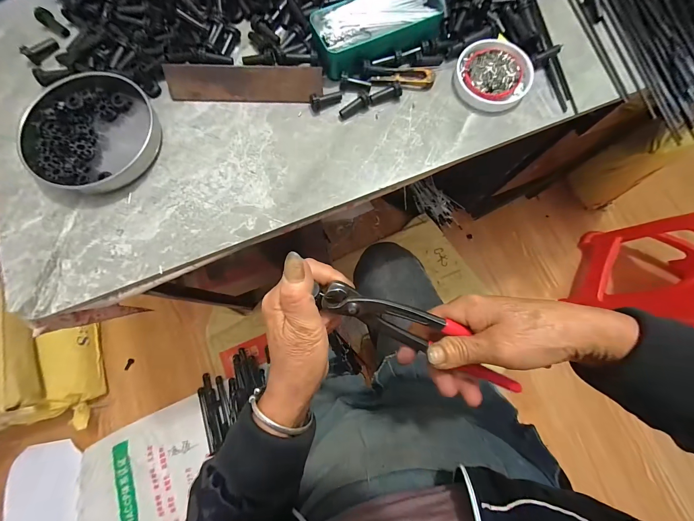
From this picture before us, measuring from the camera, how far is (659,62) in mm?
370

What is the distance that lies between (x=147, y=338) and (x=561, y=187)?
172.4 cm

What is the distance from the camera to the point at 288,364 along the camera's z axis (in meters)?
0.223

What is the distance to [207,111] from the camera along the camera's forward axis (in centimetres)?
35.5

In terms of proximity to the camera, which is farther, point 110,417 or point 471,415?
point 110,417

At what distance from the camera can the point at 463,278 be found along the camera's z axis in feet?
3.540

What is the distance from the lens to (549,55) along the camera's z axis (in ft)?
1.203

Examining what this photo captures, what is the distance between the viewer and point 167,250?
0.317 metres

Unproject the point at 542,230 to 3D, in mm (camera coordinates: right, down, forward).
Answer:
(797, -125, 1192)

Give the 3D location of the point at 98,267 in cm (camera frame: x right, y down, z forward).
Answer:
(-26.8, 0.7, 31.4)

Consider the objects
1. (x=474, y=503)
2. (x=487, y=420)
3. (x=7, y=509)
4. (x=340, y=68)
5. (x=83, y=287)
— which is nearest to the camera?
(x=474, y=503)

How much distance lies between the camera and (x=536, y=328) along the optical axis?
0.673ft

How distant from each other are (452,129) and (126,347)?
129.9 cm

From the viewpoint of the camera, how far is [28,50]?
1.181ft

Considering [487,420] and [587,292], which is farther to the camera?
[587,292]

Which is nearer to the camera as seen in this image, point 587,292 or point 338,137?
point 338,137

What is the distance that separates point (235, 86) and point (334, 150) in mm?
145

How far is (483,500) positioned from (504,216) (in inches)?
44.56

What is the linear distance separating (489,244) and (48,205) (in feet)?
4.033

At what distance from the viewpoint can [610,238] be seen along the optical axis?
3.430 feet

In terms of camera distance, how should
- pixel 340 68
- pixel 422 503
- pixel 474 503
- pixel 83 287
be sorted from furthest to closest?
1. pixel 340 68
2. pixel 83 287
3. pixel 422 503
4. pixel 474 503

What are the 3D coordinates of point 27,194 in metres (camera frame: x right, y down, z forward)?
(-0.366, -0.076, 0.333)

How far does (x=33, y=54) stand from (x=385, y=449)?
643 millimetres
